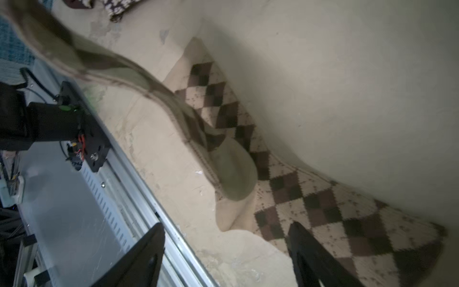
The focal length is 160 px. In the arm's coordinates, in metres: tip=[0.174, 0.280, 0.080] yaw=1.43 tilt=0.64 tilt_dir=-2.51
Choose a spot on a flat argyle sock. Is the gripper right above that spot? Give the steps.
Flat argyle sock: pixel (310, 198)
Spot straight below the gripper: (260, 196)
Gap right in the image ~ 0.043 m
Gap up in the image ~ 0.006 m
Image right, in the arm's axes = (cos(yaw), sin(yaw)) = (cos(1.43), sin(1.43)) = (0.140, 0.990)
Image up, in the arm's axes = (-sin(yaw), cos(yaw)) = (-0.990, 0.140)
Move = gap right * image right + gap up * image up = 0.043 * (0.140, 0.990) + 0.006 * (-0.990, 0.140) = (0.000, 0.043) m
Goal = tip + move = (0.174, 0.280) + (0.000, 0.043) = (0.174, 0.323) m
Length of the move = sqrt(0.000**2 + 0.043**2) = 0.043 m
Lined up (within 0.02 m)? 0.043 >= 0.02, so no
